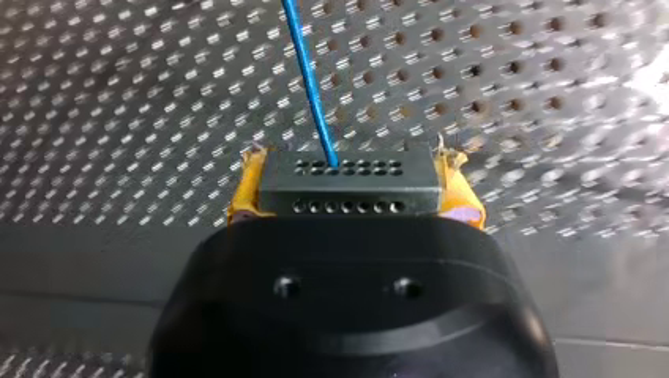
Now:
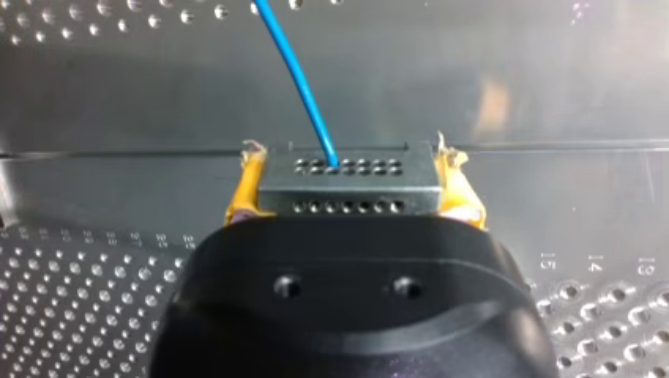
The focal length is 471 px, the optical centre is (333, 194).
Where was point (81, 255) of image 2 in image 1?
[27, 363]
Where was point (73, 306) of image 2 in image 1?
out of view
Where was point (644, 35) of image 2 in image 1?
hidden
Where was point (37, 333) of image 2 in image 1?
out of view
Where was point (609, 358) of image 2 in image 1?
out of view
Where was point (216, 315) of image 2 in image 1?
on the gripper
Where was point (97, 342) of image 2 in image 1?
out of view
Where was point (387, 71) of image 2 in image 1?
hidden
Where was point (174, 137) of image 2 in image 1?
[93, 290]
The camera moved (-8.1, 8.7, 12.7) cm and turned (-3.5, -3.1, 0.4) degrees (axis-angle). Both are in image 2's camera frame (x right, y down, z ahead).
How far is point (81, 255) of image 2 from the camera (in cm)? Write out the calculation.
In image 1: (27, 363)
Lens distortion: small
Corrected for the turn = (27, 363) rotated by (3.5, 3.1, -0.4) degrees = (68, 328)
Disparity in y = 328 - 255 = 73 px
Pixels from centre = 328 - 194 = 134 px
Depth = (focal length * move down - pixels from centre * move ahead) / disparity = (471 * 8.7 - 134 * 12.7) / 73 = (4097.7 - 1701.8) / 73 = 2395.9 / 73 = 32.8 cm
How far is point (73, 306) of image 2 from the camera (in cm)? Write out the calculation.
In image 1: out of view, so can't triangulate
Estimated depth ~ 34.5 cm
